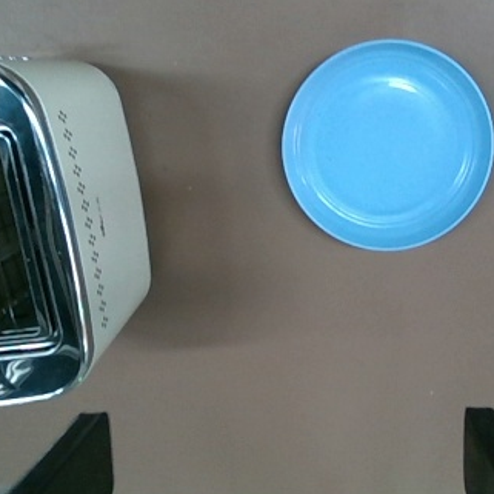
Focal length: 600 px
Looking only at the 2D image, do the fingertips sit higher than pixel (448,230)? no
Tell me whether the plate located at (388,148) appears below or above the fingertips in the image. above
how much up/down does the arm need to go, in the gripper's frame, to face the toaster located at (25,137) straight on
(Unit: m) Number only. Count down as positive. -0.081
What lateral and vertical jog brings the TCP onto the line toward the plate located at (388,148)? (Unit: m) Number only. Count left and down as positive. (-0.066, -0.073)
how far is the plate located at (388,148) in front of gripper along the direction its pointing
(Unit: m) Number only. 0.417
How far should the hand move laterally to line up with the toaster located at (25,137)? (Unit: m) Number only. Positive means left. 0.191
